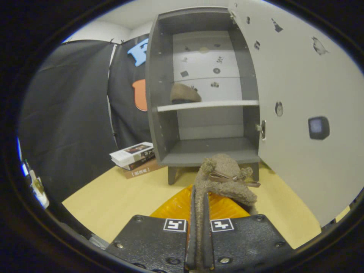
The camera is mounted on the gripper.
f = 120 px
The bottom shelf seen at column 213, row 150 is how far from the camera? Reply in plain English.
The camera sees the bottom shelf seen at column 213, row 150 at a depth of 47.9 centimeters.
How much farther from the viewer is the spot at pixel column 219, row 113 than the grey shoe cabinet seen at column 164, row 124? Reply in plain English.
The depth of the spot at pixel column 219, row 113 minus the depth of the grey shoe cabinet seen at column 164, row 124 comes out to 10.3 centimeters.
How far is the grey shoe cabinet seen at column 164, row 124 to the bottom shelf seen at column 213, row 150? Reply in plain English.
A straight line from the grey shoe cabinet seen at column 164, row 124 to the bottom shelf seen at column 213, row 150 would be 22.5 centimeters long.
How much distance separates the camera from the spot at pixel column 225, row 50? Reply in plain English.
The distance from the camera to the spot at pixel column 225, row 50 is 49.6 centimeters.
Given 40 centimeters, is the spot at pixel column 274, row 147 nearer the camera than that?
yes
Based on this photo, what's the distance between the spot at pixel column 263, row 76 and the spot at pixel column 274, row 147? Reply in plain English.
The segment joining the spot at pixel column 263, row 76 and the spot at pixel column 274, row 147 has a length of 23.1 centimeters.
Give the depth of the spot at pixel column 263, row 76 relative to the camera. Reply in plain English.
The distance between the lens and the spot at pixel column 263, row 76 is 25.2 centimeters.
